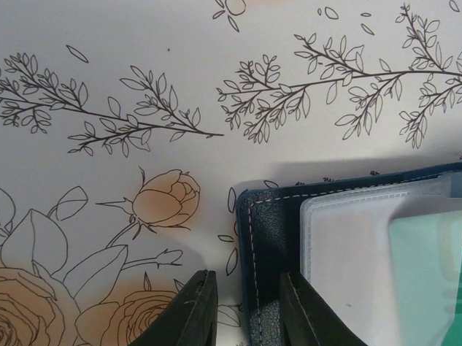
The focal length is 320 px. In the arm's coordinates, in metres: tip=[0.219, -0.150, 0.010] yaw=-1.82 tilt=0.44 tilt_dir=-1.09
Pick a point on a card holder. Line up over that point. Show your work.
Card holder: pixel (268, 206)
Going straight down, the gripper lands at: (244, 280)
Gap right in the picture ≈ 0.007 m
Gap up in the picture ≈ 0.024 m
Picture right, in the arm's axes = (cos(yaw), sin(yaw)) = (cos(-1.82), sin(-1.82)) = (-0.247, -0.969)
Picture up, in the arm's axes = (-sin(yaw), cos(yaw)) = (0.969, -0.247)
Move = gap right · picture right + gap up · picture up = 0.007 · (-0.247, -0.969) + 0.024 · (0.969, -0.247) = (0.022, -0.013) m
New position = tip + move = (0.219, -0.150) + (0.022, -0.013) = (0.241, -0.163) m
Distance to move = √(0.022² + (-0.013)²) = 0.026 m
Already lined up (within 0.02 m)? 0.026 ≥ 0.02, so no
